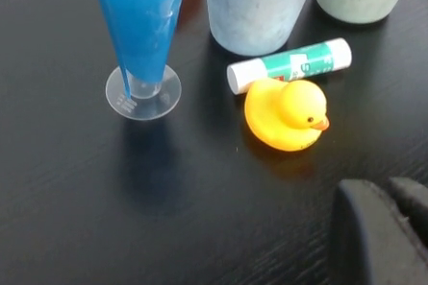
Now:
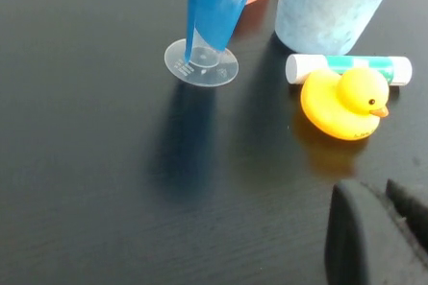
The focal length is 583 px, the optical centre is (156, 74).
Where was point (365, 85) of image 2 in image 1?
[302, 103]
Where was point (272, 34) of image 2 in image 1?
[209, 34]
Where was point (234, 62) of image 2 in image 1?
[176, 81]
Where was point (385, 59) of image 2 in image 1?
[322, 47]
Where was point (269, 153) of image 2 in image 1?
[223, 184]
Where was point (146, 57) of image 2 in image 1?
[87, 98]
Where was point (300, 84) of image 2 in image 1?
[244, 94]
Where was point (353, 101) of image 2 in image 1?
[293, 118]
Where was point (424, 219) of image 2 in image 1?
on the gripper
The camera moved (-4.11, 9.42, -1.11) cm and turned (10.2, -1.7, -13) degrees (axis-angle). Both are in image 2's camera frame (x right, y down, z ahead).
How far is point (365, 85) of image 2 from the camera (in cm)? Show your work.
In image 1: (302, 103)
Lens distortion: small
Corrected for the turn = (302, 103) rotated by (-10.2, 1.7, 13) degrees = (302, 245)
Shift in y = 245 - 85 = 160 px
Pixels from centre = 245 - 74 = 171 px
Depth = (focal length * move down - pixels from centre * move ahead) / shift = (583 * 9.42 - 171 * (-1.11)) / 160 = (5491.86 - (-189.81)) / 160 = 5681.67 / 160 = 35.5 cm
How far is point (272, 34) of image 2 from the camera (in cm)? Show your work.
In image 1: (209, 34)
Lens distortion: small
Corrected for the turn = (209, 34) rotated by (-10.2, 1.7, 13) degrees = (223, 152)
Shift in y = 152 - 34 = 118 px
Pixels from centre = 152 - 74 = 78 px
Depth = (focal length * move down - pixels from centre * move ahead) / shift = (583 * 9.42 - 78 * (-1.11)) / 118 = (5491.86 - (-86.58)) / 118 = 5578.44 / 118 = 47.3 cm
